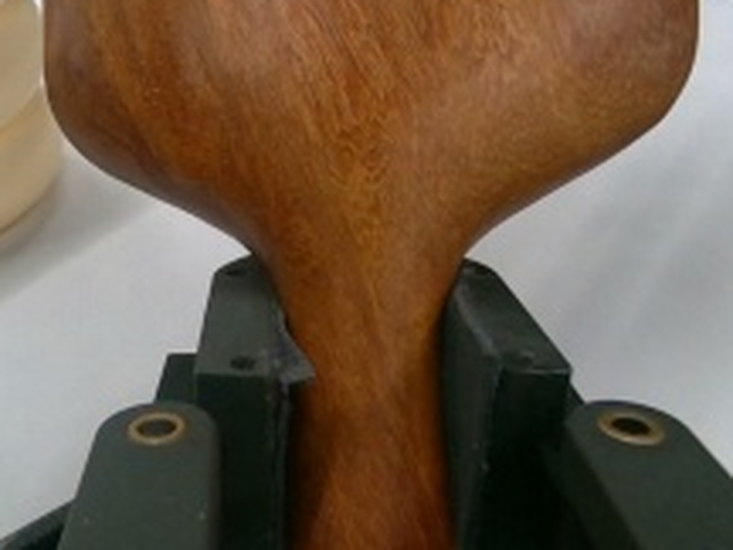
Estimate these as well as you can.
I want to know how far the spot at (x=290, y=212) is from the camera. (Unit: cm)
Roughly 7.8cm.
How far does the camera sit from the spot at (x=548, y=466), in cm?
Depth: 7.2cm.
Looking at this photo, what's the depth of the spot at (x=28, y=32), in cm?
It's about 21.1cm away.
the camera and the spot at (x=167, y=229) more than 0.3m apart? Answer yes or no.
No
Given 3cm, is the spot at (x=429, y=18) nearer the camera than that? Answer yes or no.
No
